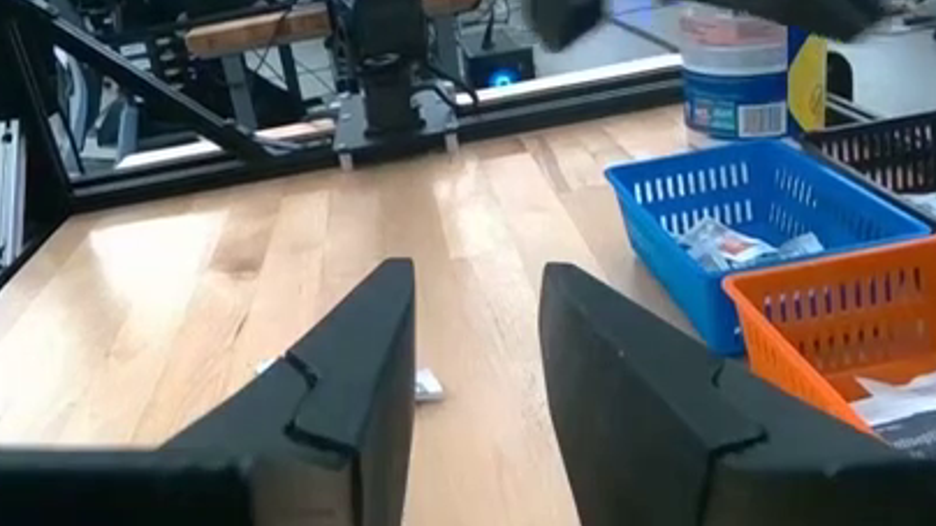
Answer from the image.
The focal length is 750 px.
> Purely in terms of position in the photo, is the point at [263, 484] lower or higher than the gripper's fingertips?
In the photo, the point at [263, 484] appears lower than the gripper's fingertips.
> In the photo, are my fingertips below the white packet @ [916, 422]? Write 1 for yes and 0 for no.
0.
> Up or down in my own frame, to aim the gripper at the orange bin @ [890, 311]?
Shift down.
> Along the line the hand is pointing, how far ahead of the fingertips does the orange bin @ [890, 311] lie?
Roughly 22 cm.
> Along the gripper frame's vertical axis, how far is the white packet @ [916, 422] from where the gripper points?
Shift 14 cm down.
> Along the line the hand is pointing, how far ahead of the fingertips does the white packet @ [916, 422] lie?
Roughly 16 cm.
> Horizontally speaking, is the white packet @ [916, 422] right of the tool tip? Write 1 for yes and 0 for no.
1
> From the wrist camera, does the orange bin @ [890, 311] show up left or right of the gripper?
Right for the orange bin @ [890, 311].
